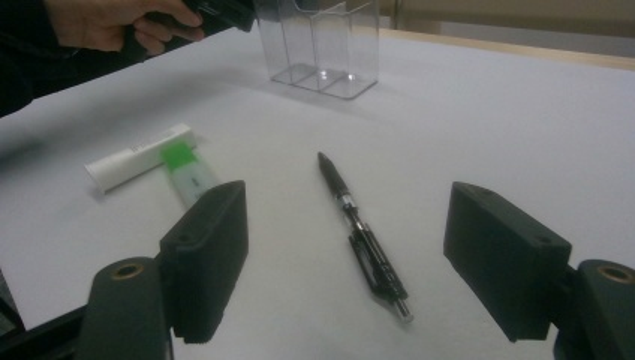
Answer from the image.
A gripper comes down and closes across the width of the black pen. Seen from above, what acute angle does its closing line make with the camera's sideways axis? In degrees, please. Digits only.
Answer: 12
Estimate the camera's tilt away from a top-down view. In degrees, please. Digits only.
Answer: 50
